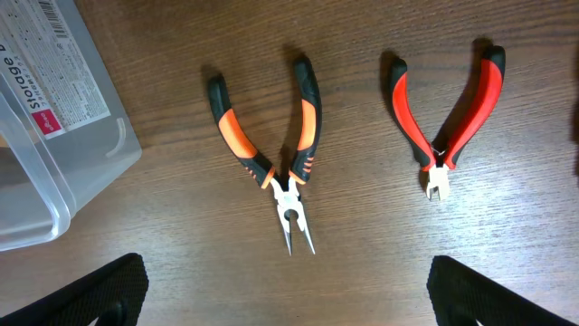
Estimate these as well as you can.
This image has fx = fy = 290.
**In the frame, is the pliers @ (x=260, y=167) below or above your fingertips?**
above

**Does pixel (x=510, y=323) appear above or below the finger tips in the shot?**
below

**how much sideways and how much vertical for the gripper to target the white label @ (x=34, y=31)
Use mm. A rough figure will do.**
left by 146, then up by 70

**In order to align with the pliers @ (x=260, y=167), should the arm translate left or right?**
left

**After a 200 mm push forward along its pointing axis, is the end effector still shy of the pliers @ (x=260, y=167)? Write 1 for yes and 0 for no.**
0

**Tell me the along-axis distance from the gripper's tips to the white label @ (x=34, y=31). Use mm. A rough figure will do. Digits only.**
111

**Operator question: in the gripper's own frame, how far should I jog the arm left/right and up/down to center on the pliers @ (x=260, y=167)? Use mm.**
left by 21, then down by 26

